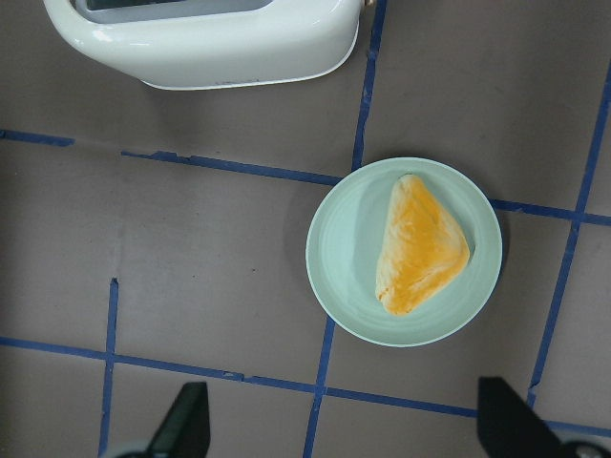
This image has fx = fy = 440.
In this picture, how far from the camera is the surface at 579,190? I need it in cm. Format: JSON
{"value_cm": 45.7}

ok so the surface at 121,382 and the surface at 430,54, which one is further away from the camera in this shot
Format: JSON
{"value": "surface at 121,382"}

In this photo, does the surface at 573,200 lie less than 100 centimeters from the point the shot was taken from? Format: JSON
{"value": true}

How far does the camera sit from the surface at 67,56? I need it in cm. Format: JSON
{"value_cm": 45.8}

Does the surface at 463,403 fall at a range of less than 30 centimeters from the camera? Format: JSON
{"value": false}

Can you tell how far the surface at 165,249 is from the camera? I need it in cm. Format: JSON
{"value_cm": 48.8}

